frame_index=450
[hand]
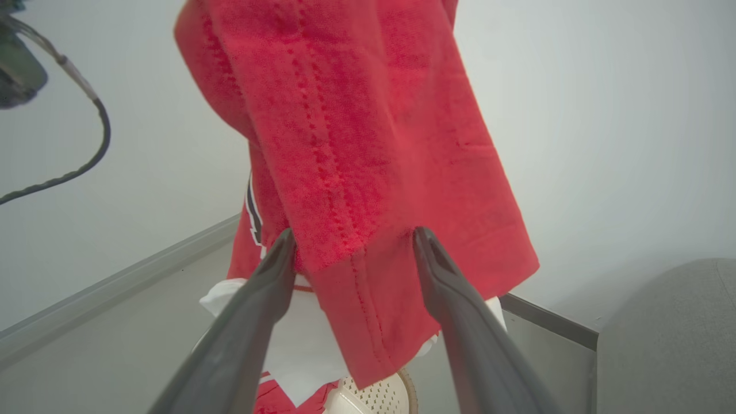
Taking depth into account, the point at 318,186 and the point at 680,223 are 0.610 m apart.
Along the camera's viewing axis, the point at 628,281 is 0.508 m out.
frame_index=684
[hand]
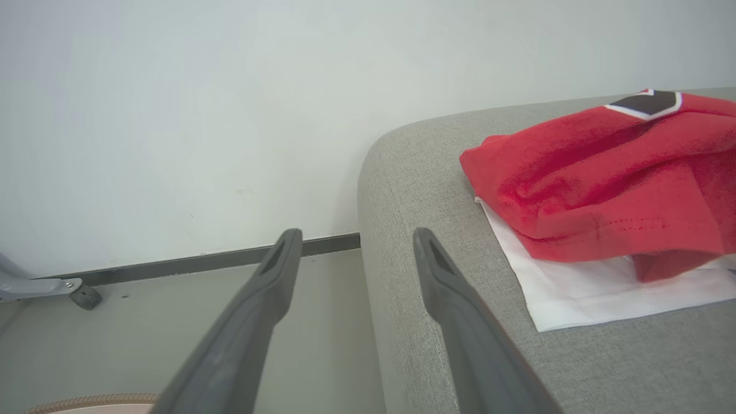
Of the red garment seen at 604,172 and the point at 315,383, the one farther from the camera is the point at 315,383.
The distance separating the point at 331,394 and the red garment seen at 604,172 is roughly 0.486 m.
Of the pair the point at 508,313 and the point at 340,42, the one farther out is the point at 340,42.
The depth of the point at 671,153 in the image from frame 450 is 0.401 m.
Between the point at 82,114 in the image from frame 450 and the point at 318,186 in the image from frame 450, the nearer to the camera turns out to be the point at 318,186 in the image from frame 450.
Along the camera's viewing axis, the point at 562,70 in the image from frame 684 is 0.480 m out.
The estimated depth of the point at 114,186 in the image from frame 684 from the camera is 0.541 m.
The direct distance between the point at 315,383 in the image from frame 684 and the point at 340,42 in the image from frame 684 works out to 0.561 m.
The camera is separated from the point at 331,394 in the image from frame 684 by 0.477 m.
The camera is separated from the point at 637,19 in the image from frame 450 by 0.362 m.
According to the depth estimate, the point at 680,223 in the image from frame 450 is 0.429 m from the camera.
